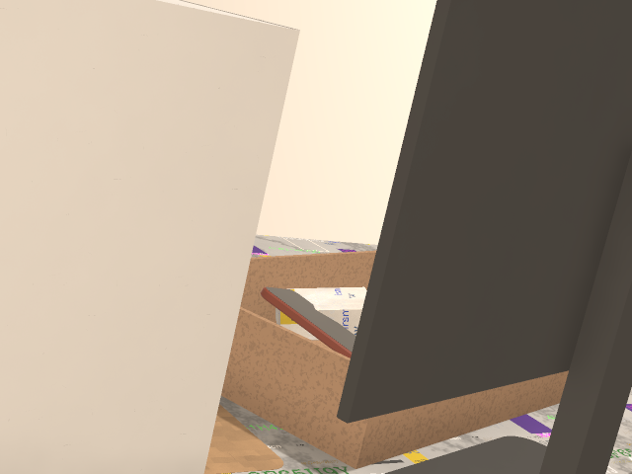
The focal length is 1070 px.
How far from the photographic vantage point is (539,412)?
39.81 inches

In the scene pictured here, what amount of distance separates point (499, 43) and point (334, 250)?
97.2 cm

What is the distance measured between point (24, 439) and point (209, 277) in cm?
14.1

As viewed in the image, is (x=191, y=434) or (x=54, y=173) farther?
(x=191, y=434)

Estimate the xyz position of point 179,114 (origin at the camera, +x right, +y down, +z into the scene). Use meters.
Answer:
(-0.076, -0.068, 0.594)

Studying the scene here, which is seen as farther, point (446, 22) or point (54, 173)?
point (54, 173)

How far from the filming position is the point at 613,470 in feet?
2.965

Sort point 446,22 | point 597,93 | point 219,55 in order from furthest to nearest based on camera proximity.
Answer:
point 597,93
point 219,55
point 446,22

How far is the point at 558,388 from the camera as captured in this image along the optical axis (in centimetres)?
103.8

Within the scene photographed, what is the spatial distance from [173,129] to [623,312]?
0.325m

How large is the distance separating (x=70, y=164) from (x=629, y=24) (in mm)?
344

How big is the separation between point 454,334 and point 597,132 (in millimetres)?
164

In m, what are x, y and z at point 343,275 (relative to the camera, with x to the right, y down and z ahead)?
(0.029, 0.041, 1.153)

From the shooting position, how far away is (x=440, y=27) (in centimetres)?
50.9

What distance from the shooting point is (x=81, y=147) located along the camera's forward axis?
1.846 ft

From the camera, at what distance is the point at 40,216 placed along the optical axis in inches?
22.05

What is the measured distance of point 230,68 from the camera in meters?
0.606

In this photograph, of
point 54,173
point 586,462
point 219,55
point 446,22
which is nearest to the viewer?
point 446,22

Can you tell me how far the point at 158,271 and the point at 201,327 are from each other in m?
0.052

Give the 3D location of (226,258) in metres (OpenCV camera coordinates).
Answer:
(-0.054, 0.013, 0.645)

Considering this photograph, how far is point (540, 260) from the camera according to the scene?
0.655m

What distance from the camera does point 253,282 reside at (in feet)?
3.411

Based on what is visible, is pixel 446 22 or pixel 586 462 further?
pixel 586 462
